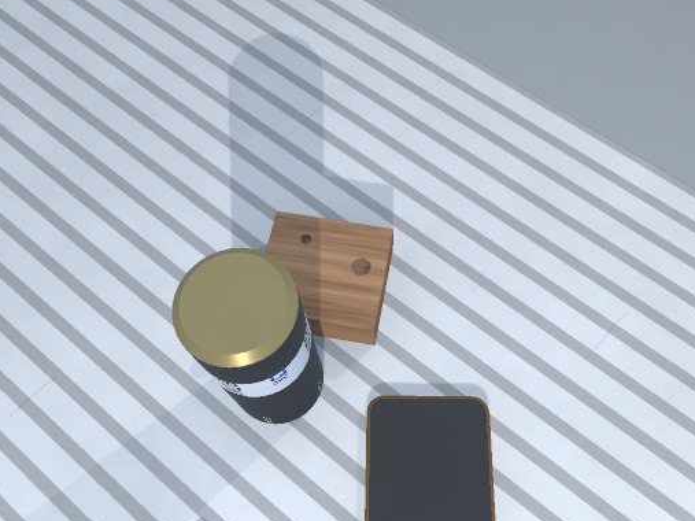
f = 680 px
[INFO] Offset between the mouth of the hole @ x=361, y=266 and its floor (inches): 0.2
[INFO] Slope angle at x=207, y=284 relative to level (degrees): 0
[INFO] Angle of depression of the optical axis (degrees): 66
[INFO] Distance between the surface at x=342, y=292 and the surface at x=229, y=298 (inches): 4.7
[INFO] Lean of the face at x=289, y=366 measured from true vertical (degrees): 0
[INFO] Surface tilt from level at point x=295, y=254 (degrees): 0
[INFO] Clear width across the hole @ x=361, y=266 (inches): 0.4
